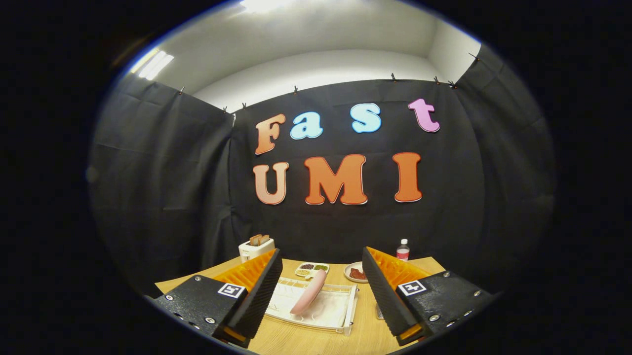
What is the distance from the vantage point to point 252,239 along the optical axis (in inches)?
26.27

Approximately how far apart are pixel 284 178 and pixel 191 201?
0.652 meters

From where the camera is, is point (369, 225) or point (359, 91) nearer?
point (369, 225)

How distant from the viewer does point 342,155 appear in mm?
857

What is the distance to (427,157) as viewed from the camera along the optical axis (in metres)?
0.717

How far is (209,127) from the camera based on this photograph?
0.937 metres

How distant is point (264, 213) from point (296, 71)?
62.03 inches

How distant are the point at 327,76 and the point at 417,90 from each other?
0.774m

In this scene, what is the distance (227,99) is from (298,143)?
1.445 metres

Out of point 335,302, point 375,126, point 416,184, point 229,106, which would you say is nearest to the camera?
point 335,302

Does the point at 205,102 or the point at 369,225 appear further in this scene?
the point at 205,102

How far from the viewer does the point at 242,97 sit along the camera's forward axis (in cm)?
137.9

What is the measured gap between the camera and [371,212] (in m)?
0.786

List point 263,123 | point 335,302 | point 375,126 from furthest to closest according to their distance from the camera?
point 263,123
point 375,126
point 335,302

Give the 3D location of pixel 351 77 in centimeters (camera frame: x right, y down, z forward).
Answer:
(24.8, -99.2, 102.3)

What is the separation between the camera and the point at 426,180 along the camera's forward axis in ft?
2.331

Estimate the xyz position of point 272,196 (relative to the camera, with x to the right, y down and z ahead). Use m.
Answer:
(-0.300, 0.092, 0.968)

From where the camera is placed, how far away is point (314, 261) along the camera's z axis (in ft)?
2.782

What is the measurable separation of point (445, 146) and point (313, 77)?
1.239 m

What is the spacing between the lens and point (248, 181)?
104.2cm

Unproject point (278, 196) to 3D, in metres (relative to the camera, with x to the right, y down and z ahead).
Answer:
(-0.258, 0.090, 0.956)

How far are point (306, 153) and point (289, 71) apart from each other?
4.056 feet

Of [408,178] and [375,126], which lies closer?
[408,178]
